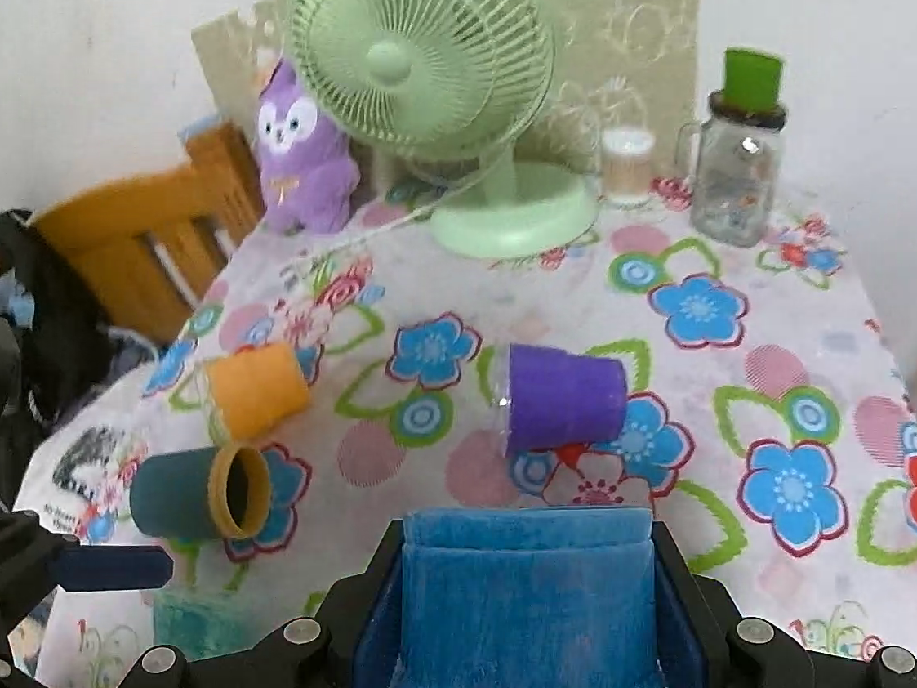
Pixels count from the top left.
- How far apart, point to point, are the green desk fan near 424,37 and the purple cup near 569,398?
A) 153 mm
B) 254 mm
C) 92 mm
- B
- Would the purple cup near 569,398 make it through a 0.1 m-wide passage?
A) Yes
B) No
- A
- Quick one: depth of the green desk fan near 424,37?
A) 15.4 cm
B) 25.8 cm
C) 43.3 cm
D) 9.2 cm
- B
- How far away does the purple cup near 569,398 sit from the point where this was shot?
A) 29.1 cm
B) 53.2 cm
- A
